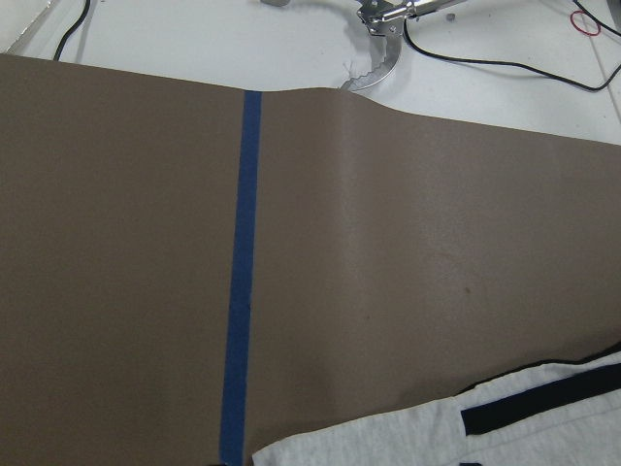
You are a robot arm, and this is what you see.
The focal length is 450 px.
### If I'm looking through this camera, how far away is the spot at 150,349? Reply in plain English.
I'd estimate 7.9 inches.

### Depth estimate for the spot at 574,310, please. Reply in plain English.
It's about 10.1 inches away.

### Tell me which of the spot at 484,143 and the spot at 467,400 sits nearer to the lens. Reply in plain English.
The spot at 467,400, by the look of it.

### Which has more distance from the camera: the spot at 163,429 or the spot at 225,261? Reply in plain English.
That's the spot at 225,261.

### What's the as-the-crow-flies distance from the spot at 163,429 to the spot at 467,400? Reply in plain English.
5.5 inches

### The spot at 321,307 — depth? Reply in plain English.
Maybe 8.8 inches.

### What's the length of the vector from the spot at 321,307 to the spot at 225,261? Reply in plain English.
Roughly 2.1 inches in a straight line.

